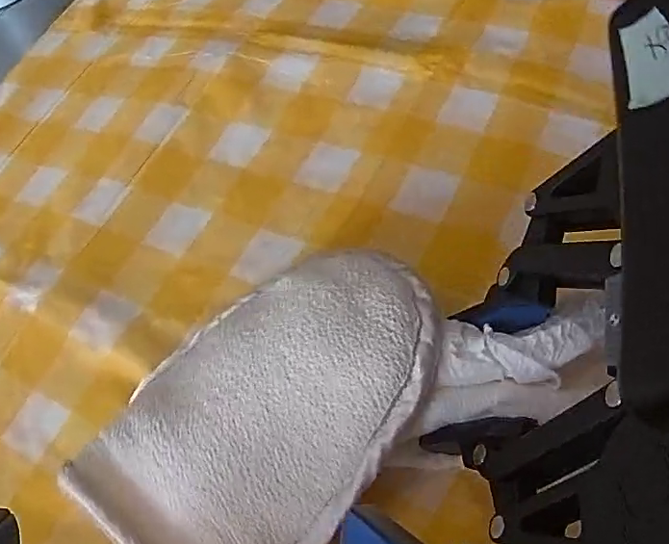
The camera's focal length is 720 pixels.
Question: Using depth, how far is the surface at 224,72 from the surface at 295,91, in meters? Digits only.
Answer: 0.050

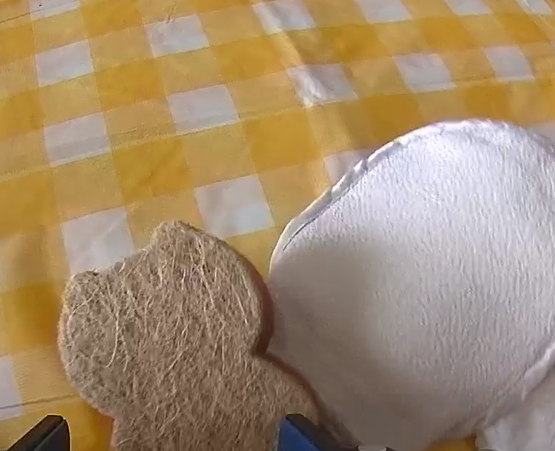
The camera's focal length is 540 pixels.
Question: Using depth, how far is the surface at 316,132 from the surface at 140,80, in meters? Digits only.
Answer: 0.089

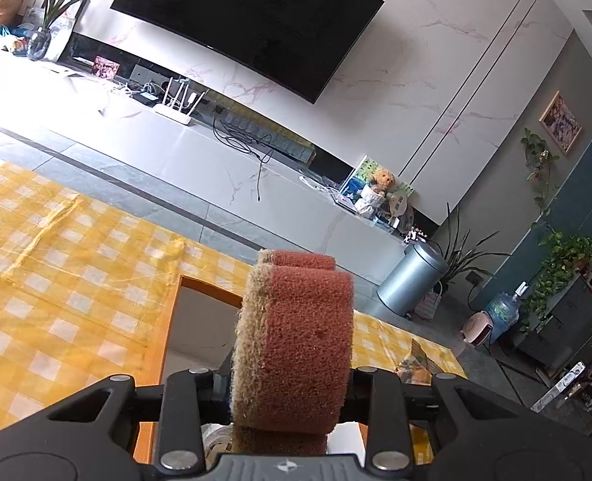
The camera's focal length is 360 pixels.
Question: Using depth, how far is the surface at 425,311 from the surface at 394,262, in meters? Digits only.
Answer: 0.357

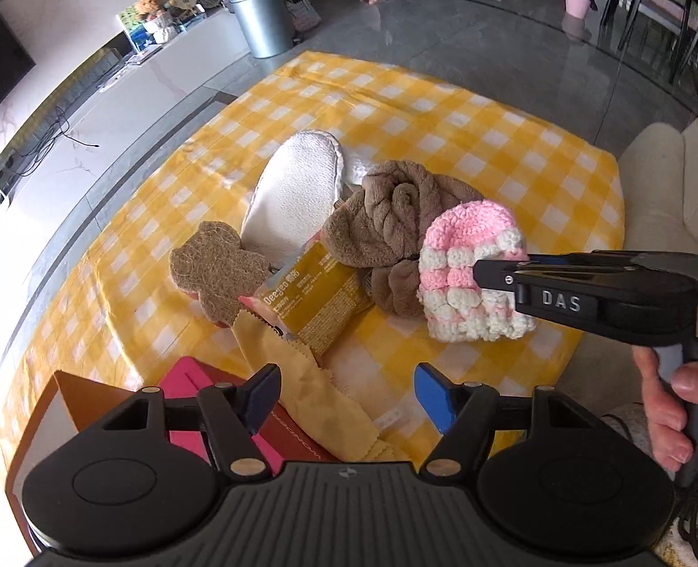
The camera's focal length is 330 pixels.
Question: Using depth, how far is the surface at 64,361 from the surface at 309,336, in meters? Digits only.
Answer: 0.371

